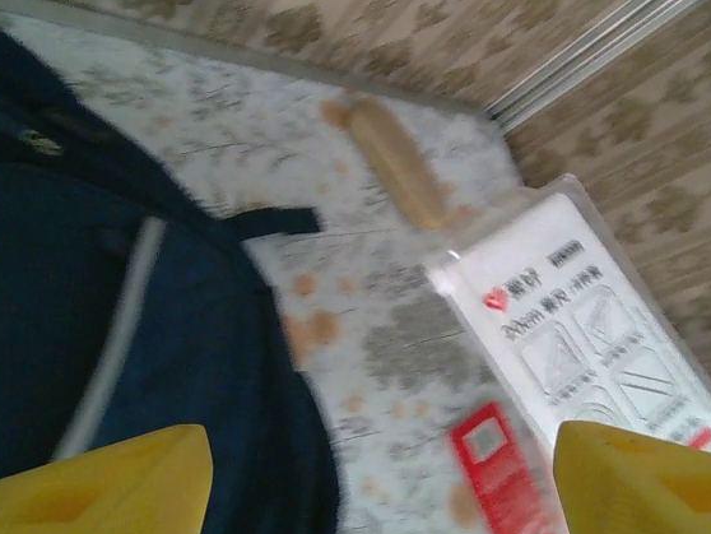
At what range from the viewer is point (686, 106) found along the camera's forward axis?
0.628 m

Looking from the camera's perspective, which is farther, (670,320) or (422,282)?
(670,320)

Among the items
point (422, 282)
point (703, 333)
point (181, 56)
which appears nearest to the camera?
point (181, 56)

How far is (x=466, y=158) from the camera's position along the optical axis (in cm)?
67.5

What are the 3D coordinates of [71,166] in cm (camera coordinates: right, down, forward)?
(-16.0, -5.7, 28.3)

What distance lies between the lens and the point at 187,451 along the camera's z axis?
3.38 inches

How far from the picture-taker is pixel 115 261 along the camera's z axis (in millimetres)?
276

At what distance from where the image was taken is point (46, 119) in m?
0.285

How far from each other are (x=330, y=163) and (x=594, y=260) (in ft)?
1.078

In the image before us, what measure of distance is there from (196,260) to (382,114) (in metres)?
0.315

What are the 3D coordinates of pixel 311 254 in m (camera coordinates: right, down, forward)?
(-0.039, -0.011, 0.441)

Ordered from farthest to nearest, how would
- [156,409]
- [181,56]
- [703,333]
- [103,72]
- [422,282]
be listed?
[703,333] > [422,282] > [181,56] > [103,72] > [156,409]

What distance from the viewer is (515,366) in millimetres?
204

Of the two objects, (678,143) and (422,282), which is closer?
(422,282)

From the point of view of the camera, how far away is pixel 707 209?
24.36 inches

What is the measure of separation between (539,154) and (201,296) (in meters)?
0.662

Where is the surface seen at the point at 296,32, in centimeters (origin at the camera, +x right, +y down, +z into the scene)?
(-6.2, -24.5, 51.6)

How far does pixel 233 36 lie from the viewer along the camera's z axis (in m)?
0.497

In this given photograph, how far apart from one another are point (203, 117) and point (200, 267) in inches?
7.23

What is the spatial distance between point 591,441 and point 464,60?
2.181 feet

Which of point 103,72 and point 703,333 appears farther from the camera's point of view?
point 703,333

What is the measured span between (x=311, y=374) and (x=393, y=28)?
398 millimetres

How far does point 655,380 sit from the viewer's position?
8.23 inches
